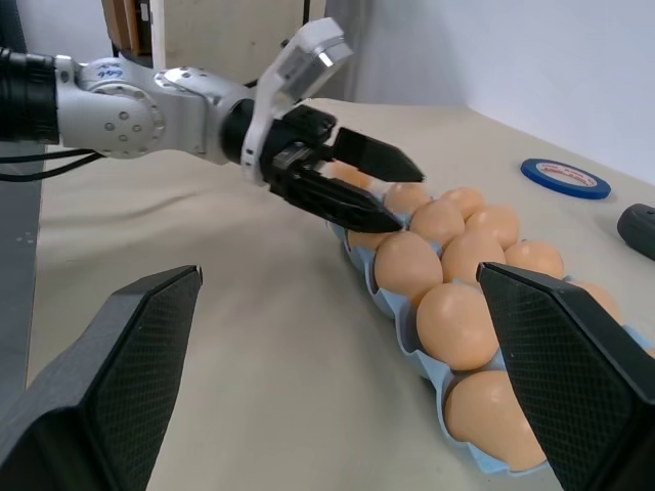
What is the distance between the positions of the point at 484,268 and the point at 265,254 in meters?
0.226

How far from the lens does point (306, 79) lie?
0.794 ft

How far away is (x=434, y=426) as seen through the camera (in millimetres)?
204

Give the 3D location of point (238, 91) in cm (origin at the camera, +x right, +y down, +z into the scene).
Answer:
(-5.9, -10.7, 28.6)

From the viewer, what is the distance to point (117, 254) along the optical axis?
0.284 metres

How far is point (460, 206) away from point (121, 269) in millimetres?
266

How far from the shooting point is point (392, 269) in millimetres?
247

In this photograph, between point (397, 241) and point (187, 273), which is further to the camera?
point (397, 241)

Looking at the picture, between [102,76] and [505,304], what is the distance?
0.271 metres

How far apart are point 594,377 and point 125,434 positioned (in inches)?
2.88

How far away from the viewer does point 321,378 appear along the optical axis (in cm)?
21.9

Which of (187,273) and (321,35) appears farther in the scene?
(321,35)

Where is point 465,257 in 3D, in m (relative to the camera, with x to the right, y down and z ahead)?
(0.093, 0.009, 0.265)

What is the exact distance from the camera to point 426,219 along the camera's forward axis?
0.993 feet

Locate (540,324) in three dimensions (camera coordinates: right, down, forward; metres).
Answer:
(0.041, 0.015, 0.076)

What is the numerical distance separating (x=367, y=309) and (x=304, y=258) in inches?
2.68

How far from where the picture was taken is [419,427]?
0.202m

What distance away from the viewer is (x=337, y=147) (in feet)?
1.048

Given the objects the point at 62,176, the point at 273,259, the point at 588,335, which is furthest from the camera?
the point at 62,176

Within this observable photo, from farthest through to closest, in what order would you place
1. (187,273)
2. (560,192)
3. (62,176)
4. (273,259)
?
(560,192)
(62,176)
(273,259)
(187,273)

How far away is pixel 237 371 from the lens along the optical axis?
0.705 feet

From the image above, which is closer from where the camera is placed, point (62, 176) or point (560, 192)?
point (62, 176)
